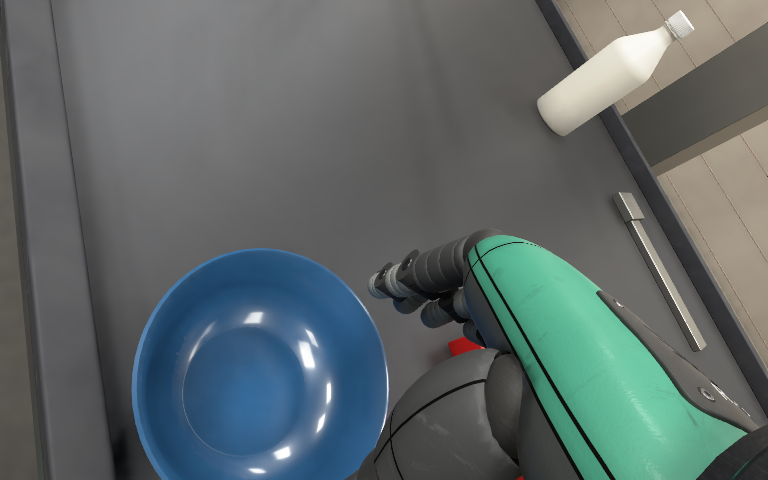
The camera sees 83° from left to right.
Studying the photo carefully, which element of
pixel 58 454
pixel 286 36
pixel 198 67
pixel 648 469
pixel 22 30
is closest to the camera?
pixel 648 469

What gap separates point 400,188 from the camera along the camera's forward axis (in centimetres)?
39.4

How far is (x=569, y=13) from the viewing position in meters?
3.354

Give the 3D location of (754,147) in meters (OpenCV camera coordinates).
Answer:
(2.216, -0.553, 2.590)

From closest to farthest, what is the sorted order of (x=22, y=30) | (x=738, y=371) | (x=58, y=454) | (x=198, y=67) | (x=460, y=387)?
(x=460, y=387)
(x=58, y=454)
(x=22, y=30)
(x=198, y=67)
(x=738, y=371)

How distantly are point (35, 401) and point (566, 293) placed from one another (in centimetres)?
22.4

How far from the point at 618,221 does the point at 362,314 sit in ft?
1.970

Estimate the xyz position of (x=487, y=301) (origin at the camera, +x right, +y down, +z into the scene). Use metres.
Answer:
(0.027, 0.016, 0.112)

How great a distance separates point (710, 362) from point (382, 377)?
68.3 cm

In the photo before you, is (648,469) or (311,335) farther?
(311,335)

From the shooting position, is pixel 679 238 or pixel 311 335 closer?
pixel 311 335

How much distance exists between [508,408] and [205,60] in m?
0.325

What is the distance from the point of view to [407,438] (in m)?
0.101

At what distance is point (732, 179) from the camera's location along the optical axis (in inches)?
105.29

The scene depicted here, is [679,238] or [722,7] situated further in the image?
[722,7]

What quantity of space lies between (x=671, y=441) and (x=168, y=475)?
0.162 meters

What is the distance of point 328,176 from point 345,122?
2.73 inches

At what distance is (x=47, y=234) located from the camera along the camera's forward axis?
185mm

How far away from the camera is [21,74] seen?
0.679 feet

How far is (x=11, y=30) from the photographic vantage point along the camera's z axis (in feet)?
0.699

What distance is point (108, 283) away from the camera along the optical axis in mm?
218

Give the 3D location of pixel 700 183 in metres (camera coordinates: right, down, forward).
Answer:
(2.043, -0.365, 2.795)

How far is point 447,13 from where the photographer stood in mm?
639
